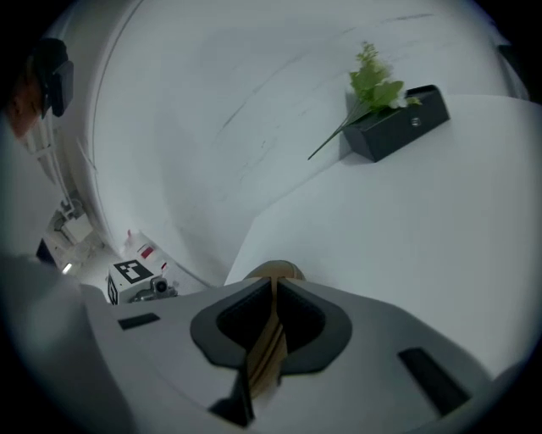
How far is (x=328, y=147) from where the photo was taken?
0.340m

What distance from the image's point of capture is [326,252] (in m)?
0.172

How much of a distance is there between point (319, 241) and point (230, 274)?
0.241 metres

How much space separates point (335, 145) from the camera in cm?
33.1

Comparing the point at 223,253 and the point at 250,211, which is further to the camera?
the point at 223,253

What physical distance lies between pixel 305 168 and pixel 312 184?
66 millimetres

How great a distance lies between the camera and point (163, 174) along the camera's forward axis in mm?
487

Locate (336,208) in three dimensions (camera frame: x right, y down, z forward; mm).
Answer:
(117, -13, 220)

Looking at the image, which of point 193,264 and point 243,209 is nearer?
point 243,209

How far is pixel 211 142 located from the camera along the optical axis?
1.264ft

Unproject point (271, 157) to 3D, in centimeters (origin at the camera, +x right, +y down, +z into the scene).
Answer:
(-0.3, -18.3, 38.6)

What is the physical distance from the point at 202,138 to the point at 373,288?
55.9 centimetres

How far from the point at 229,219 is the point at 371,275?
544mm

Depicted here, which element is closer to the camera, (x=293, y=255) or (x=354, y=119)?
(x=293, y=255)

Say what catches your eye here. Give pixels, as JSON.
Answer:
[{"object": "tan case", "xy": [273, 272]}]

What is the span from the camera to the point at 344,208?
0.668 ft

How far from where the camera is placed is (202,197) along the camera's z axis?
52.3 centimetres

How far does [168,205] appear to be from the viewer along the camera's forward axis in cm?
59.7
